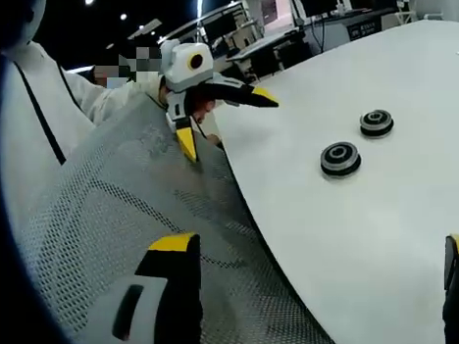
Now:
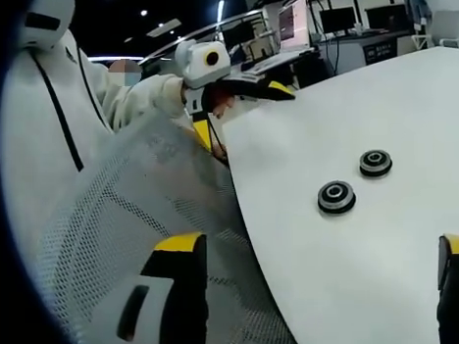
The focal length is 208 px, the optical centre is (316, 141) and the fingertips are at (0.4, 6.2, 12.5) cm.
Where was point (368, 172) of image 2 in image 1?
[369, 132]
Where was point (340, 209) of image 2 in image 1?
[344, 171]
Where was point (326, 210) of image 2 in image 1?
[329, 172]
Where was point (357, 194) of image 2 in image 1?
[361, 154]
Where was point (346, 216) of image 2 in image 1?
[351, 177]
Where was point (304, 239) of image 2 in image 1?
[309, 206]
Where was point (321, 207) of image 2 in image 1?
[324, 169]
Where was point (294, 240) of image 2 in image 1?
[298, 208]
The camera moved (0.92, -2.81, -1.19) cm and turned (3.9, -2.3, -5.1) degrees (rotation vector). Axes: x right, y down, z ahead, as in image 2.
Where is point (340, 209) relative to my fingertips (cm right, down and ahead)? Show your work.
In image 1: (344, 171)
Lens distortion: too large to triangulate
Depth by eye ~ 22.0 cm
Right of the camera ~ 2.6 cm
Down from the camera ~ 7.6 cm
Offset = (right, down, depth) - fingertips = (2.6, 7.6, 22.0) - (0.4, 6.2, 12.5) = (2.2, 1.4, 9.5) cm
Between the fingers? no
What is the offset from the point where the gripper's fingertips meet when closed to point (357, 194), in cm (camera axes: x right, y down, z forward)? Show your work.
In image 1: (361, 154)
Lens distortion: too large to triangulate
Depth by eye ~ 24.8 cm
Right of the camera ~ 5.1 cm
Down from the camera ~ 6.6 cm
Offset = (right, down, depth) - fingertips = (5.1, 6.6, 24.8) - (0.4, 6.2, 12.5) = (4.7, 0.4, 12.3) cm
Between the fingers? no
